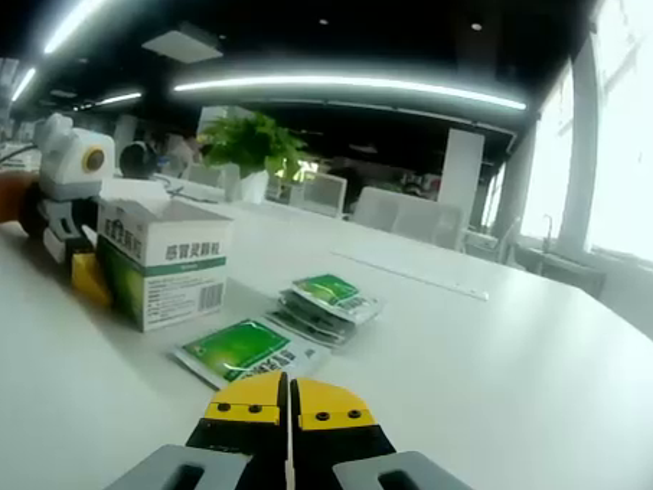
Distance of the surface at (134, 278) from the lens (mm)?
roughly 163 mm
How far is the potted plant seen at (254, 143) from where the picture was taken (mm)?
roughly 879 mm
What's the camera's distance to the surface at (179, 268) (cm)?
roughly 17.9 cm
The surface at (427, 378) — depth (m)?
roughly 0.199 m
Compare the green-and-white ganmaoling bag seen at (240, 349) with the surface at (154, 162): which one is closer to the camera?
the green-and-white ganmaoling bag seen at (240, 349)
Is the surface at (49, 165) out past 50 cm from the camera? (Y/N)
N
